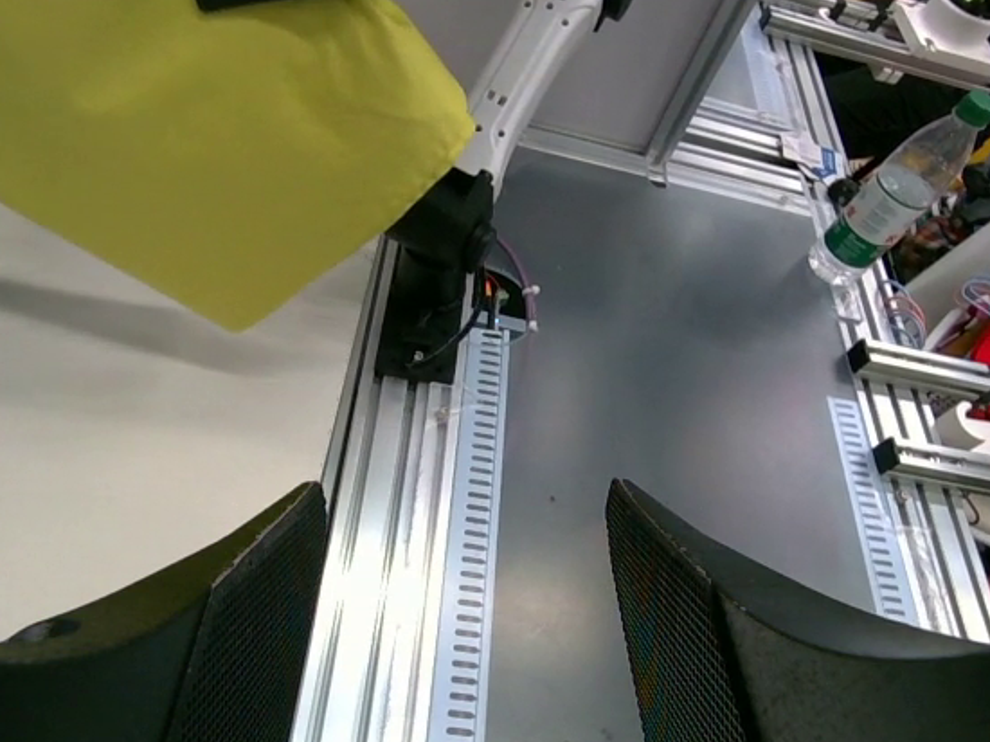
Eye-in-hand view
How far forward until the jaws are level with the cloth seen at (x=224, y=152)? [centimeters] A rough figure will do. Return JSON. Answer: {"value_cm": 31}
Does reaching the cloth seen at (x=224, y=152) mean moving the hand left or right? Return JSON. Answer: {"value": "left"}
